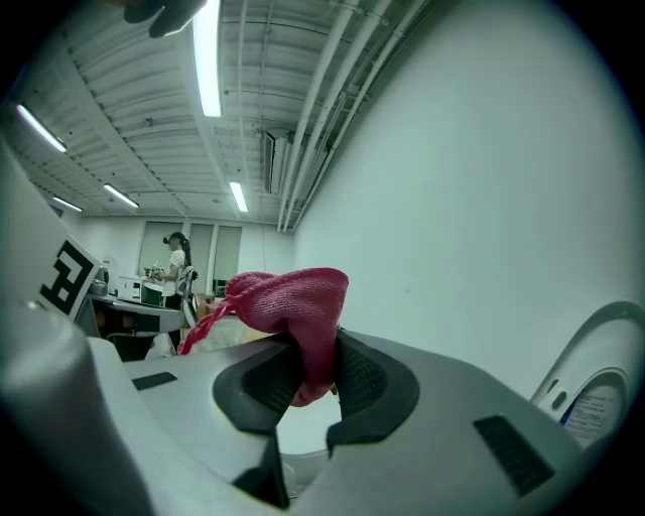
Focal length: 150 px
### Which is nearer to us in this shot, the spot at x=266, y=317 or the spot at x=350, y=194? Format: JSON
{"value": "spot at x=266, y=317"}

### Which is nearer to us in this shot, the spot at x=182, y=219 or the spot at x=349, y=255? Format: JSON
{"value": "spot at x=349, y=255"}

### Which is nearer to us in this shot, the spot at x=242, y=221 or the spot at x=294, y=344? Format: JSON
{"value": "spot at x=294, y=344"}

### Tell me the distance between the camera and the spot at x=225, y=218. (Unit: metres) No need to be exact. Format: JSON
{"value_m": 4.1}

